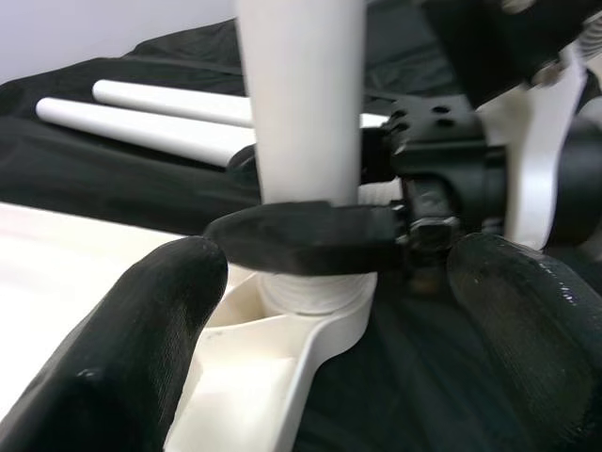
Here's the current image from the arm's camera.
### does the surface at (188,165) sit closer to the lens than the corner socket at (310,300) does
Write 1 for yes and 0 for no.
0

